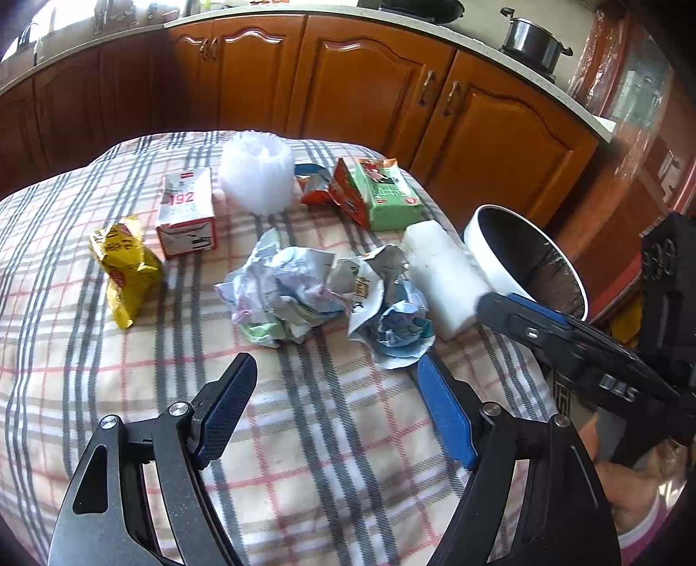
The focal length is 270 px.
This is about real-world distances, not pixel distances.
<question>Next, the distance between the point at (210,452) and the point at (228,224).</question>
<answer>7.5 inches.</answer>
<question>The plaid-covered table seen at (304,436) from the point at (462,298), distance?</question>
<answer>4.8 inches.</answer>
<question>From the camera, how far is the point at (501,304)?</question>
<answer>4.8 inches.</answer>
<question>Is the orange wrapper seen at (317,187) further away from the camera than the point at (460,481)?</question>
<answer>Yes.</answer>
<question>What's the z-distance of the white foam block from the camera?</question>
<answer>6.5 inches.</answer>
